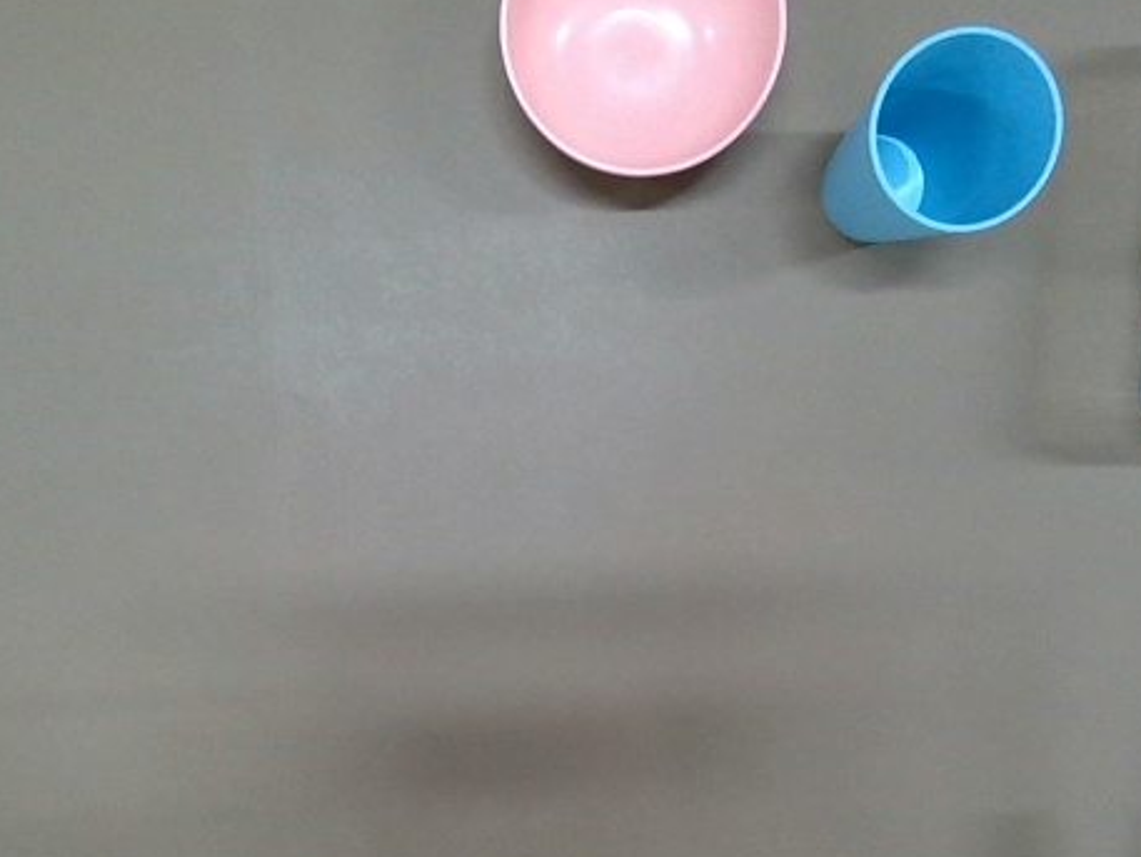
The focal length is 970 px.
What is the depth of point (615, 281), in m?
0.521
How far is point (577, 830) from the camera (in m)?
0.570
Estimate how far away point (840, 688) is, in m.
0.557
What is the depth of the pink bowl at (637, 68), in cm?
46.5
